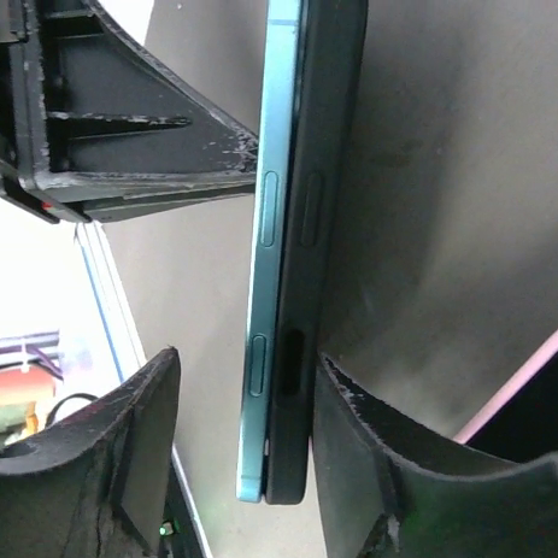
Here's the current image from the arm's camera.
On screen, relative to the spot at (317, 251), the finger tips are lower.
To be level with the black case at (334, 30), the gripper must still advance 31 millimetres.
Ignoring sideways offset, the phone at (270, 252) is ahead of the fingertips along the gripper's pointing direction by 5 millimetres.
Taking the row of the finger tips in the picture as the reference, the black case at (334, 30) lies above it.
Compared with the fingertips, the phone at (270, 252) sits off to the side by 8 millimetres to the right.
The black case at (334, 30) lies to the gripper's right.
